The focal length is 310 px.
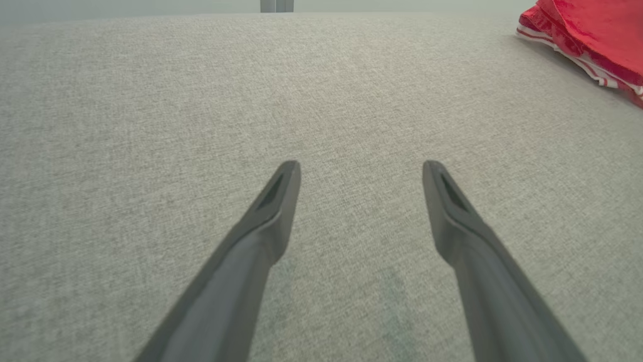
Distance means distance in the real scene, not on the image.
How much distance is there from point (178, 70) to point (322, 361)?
0.199 meters

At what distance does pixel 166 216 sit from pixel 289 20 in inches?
10.26

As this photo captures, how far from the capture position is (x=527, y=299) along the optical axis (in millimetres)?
59

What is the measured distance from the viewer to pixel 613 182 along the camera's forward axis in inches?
7.73

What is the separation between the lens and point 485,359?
0.204 ft

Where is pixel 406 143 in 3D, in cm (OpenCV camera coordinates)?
(5.4, -2.3, 18.6)

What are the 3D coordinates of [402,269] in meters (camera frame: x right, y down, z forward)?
(0.036, 0.039, 0.135)

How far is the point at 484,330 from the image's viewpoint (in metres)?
0.063

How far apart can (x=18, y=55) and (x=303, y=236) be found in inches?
9.50

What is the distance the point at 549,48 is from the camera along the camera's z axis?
1.215 ft

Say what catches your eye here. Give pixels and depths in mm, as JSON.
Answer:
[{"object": "garment", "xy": [622, 12], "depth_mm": 276}]

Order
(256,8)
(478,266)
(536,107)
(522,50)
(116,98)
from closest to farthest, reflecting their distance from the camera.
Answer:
(478,266) < (116,98) < (536,107) < (522,50) < (256,8)

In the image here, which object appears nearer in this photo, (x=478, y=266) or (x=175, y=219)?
(x=478, y=266)

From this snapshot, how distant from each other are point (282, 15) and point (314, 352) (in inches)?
13.06

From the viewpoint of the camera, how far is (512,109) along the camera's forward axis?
23.4 cm

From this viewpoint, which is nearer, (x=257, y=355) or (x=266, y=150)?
(x=257, y=355)

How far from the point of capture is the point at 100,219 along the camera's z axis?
0.134 metres

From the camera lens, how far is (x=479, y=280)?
67 millimetres
